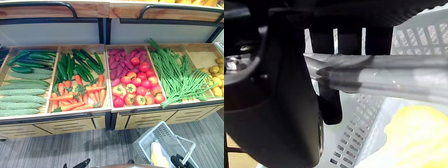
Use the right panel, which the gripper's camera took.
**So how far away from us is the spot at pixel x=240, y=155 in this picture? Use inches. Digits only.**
18.7

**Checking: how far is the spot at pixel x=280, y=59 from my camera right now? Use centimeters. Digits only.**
5.8

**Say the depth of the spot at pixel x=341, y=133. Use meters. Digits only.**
0.295

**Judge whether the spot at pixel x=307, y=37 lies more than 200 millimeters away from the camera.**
Nope

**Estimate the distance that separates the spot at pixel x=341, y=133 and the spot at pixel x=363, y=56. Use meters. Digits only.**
0.234

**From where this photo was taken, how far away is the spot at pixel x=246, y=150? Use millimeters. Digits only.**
76

